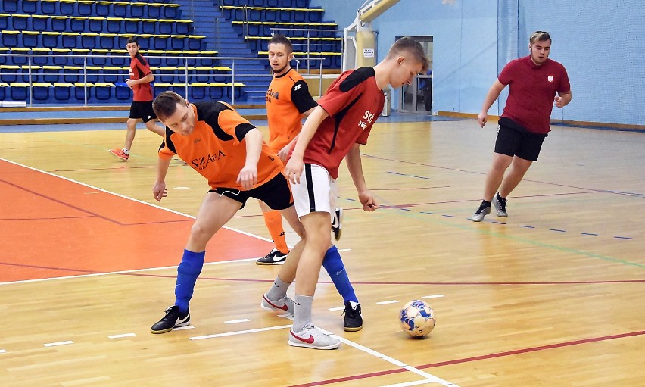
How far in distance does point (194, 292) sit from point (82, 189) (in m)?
4.62

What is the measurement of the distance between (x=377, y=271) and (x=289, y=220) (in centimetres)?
130

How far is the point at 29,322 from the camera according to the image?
4.72 meters

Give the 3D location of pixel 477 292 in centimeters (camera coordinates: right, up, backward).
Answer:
(96, -61, -543)

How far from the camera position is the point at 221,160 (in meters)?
4.60

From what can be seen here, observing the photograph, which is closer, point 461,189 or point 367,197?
point 367,197

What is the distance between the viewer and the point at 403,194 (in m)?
9.65

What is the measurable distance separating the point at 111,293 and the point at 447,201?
457 centimetres

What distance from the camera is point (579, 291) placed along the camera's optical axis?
17.9 ft

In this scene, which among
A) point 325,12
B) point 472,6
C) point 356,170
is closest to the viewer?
point 356,170

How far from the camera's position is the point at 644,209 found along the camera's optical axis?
8.68 metres

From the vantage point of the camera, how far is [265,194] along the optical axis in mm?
4777

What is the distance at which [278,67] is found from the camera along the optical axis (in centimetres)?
630

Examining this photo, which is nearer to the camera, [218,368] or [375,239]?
[218,368]

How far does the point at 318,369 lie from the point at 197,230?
105 cm

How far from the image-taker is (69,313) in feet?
16.1

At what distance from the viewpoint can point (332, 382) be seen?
3816 mm

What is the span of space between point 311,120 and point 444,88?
19.3 metres

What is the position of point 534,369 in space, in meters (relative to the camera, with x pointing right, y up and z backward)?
(0.97, -0.80, -4.00)

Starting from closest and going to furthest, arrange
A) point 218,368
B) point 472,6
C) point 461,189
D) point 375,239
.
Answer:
point 218,368 < point 375,239 < point 461,189 < point 472,6

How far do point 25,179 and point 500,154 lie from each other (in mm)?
5633

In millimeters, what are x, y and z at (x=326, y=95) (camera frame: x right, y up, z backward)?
(20, 479, -4316)

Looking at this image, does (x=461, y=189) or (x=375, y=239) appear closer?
(x=375, y=239)
